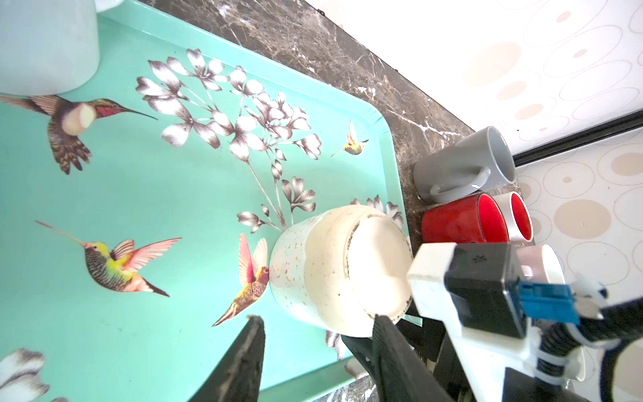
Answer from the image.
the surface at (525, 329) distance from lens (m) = 0.097
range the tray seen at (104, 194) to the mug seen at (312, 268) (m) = 0.151
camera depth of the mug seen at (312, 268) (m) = 0.148
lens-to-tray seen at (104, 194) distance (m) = 0.155
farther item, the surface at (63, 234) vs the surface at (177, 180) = surface at (177, 180)
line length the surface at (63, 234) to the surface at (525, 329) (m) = 0.254
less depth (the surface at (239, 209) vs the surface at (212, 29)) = surface at (239, 209)
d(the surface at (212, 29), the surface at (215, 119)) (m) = 0.104
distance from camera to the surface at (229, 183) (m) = 0.203
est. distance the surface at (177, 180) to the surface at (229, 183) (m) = 0.040
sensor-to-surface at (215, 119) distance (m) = 0.211
